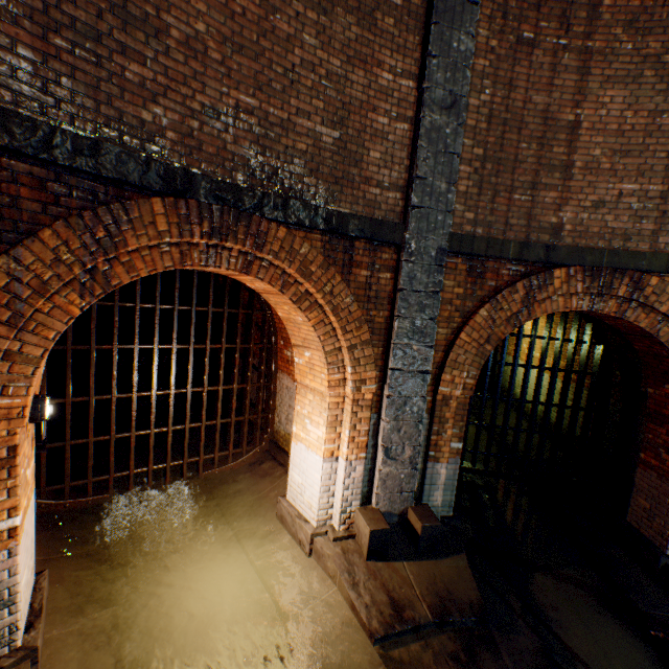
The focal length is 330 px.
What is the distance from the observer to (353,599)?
4148 millimetres

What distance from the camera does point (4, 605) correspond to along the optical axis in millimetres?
2938

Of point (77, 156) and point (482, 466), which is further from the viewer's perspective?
point (482, 466)

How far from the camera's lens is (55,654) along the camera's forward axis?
11.1 ft

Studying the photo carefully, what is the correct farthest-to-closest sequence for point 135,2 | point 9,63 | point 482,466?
1. point 482,466
2. point 135,2
3. point 9,63

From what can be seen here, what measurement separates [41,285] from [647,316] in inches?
293

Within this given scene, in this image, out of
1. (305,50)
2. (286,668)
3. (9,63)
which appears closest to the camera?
(9,63)

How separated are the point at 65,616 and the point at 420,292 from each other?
19.0 feet

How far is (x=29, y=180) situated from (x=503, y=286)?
566 centimetres

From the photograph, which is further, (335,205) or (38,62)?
(335,205)

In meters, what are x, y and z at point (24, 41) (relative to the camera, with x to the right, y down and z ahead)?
(-2.32, -2.19, 2.50)

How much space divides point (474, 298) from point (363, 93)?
3238mm

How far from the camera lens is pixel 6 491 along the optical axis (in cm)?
284

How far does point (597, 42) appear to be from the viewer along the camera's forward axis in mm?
4809

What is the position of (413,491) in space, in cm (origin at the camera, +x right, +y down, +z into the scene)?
(124, 247, 525)

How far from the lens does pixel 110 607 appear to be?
3.97m

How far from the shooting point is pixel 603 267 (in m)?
4.96

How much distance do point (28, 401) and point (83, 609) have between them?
2850 millimetres

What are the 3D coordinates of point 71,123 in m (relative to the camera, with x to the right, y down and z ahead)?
(-2.18, -1.74, 2.77)

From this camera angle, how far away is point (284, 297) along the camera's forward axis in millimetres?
4336

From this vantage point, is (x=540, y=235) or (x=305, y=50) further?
(x=540, y=235)

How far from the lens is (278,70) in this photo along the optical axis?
382 cm

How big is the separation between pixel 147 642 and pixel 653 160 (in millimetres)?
9061
